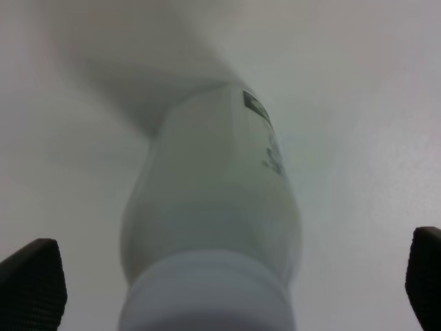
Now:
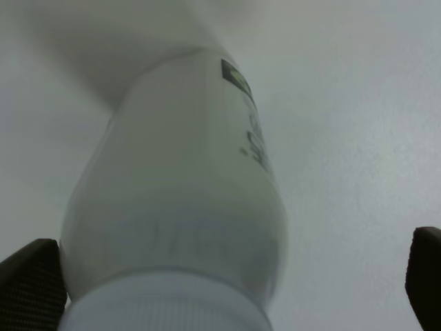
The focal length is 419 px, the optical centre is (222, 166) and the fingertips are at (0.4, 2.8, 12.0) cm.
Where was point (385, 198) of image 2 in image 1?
[390, 208]
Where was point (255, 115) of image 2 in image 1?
[274, 136]
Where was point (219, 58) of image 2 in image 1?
[241, 90]
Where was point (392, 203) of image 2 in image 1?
[396, 213]
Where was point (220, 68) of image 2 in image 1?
[243, 99]
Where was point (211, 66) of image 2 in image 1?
[233, 97]
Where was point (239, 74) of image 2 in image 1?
[258, 103]
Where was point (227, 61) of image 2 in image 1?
[247, 92]
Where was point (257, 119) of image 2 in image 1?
[275, 139]
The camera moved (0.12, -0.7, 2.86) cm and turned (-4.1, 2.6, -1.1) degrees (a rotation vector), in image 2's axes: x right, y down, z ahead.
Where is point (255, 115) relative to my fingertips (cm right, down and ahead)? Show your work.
Same point in image 1: (274, 136)
Lens distortion: small
Corrected for the turn = (274, 136) rotated by (4.1, -2.6, 1.1) degrees = (256, 107)
Disparity in y = 107 - 115 = -8 px, too small to triangulate
Estimated depth ≈ 18.0 cm
Right of the camera = (x - centre x) · depth / focal length = (255 - 222) · 18.0 / 419 = 1.4 cm
Down from the camera = (y - centre y) · depth / focal length = (115 - 166) · 18.0 / 419 = -2.2 cm
Offset = (right, down, depth) - fingertips = (1.4, -2.2, 18.0) - (0.4, 2.8, 12.0) = (1.0, -5.0, 6.0) cm
Between the fingers? no
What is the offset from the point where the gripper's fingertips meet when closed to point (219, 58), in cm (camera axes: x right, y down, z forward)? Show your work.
Same point in image 1: (241, 90)
Lens distortion: small
Corrected for the turn = (241, 90) rotated by (4.1, -2.6, 1.1) degrees = (224, 59)
Disparity in x = 224 - 219 = 5 px, too small to triangulate
Estimated depth ≈ 17.5 cm
Right of the camera = (x - centre x) · depth / focal length = (219 - 222) · 17.5 / 419 = -0.1 cm
Down from the camera = (y - centre y) · depth / focal length = (58 - 166) · 17.5 / 419 = -4.5 cm
Offset = (right, down, depth) - fingertips = (-0.1, -4.5, 17.5) - (0.4, 2.8, 12.0) = (-0.5, -7.3, 5.5) cm
Between the fingers? no
